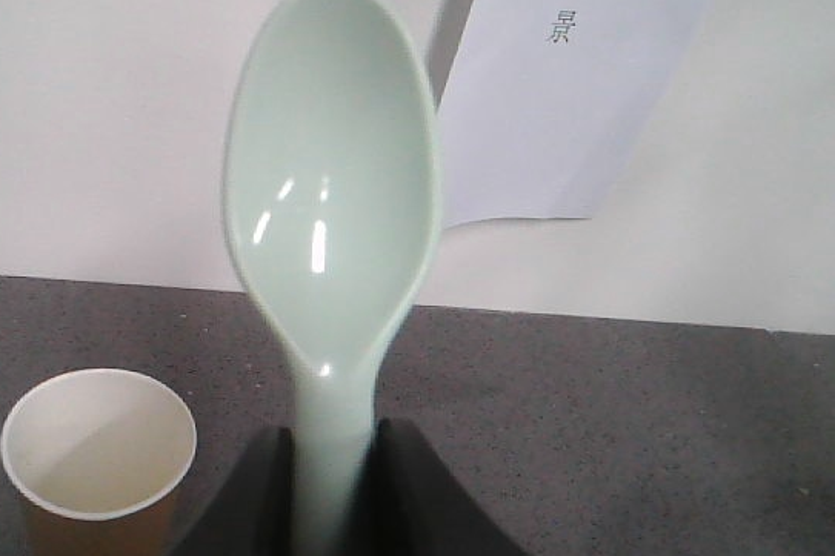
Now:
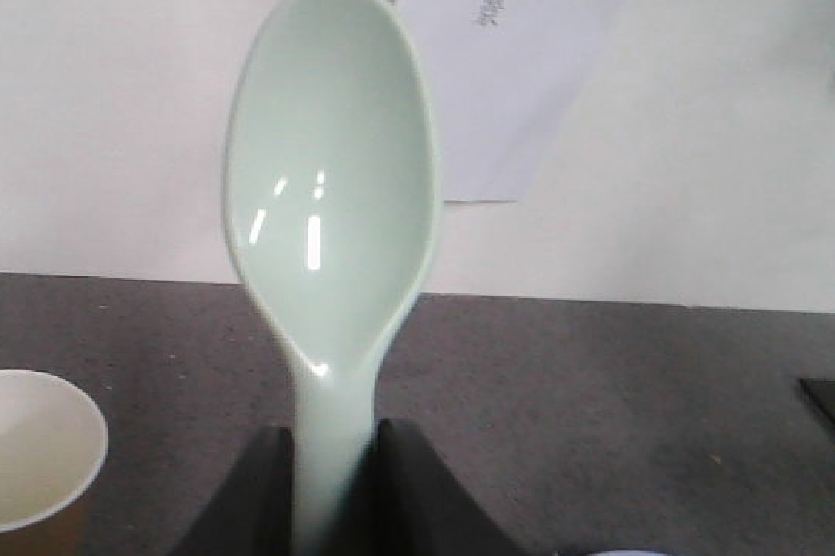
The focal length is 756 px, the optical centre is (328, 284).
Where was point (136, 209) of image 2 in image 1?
[218, 223]
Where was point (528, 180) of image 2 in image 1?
[606, 199]
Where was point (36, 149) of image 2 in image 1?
[127, 164]
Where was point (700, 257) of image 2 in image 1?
[785, 281]
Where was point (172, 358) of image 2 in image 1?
[250, 367]
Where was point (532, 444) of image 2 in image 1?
[609, 466]
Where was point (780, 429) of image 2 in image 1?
out of view
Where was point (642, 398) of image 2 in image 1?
[723, 425]
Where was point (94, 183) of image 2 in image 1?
[180, 197]
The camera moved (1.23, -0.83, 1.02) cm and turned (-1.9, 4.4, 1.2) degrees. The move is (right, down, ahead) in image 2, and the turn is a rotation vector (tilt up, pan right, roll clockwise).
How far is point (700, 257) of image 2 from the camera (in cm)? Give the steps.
In image 1: (785, 281)
Lens distortion: small
Corrected for the turn = (785, 281) rotated by (1.9, -4.4, -1.2) degrees = (709, 248)
Shift in x = 709 - 700 = 9 px, too small to triangulate
Estimated depth ≈ 71.3 cm
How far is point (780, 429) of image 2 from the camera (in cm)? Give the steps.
In image 1: out of view, so can't triangulate
Estimated depth ≈ 66.2 cm
